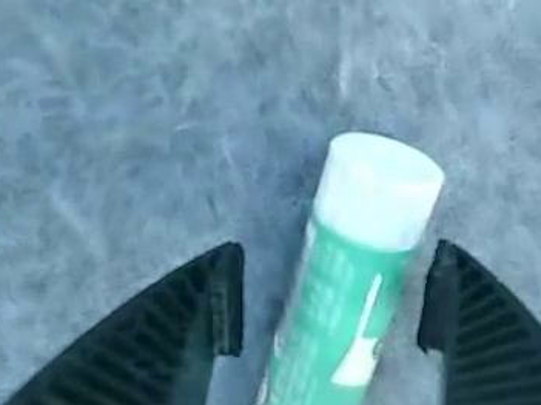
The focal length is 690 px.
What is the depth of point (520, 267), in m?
0.134
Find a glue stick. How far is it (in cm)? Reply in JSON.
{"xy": [378, 190], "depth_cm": 11.0}
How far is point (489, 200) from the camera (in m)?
0.130
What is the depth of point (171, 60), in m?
0.123
